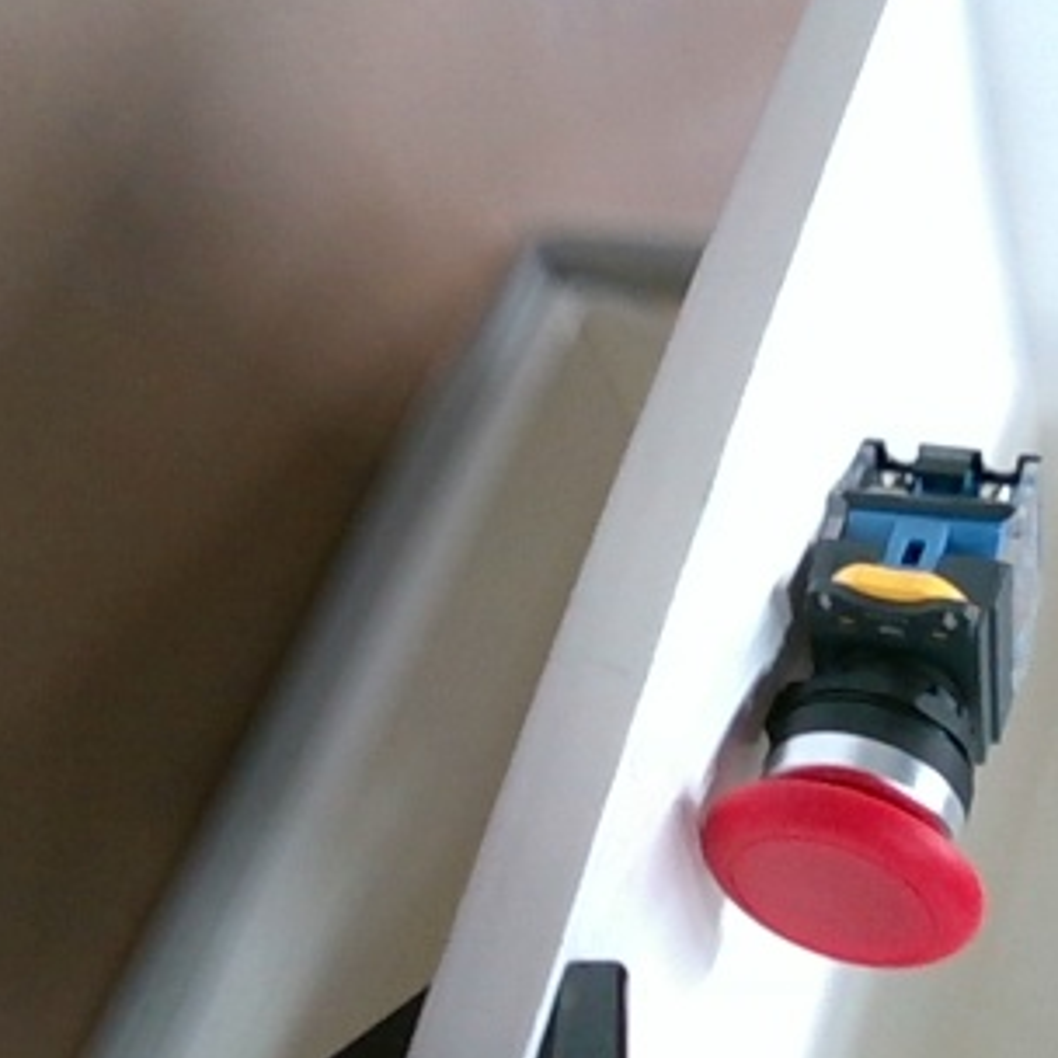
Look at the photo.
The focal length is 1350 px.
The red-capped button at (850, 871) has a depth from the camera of 18.2cm.
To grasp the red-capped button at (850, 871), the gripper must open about 3.8cm.
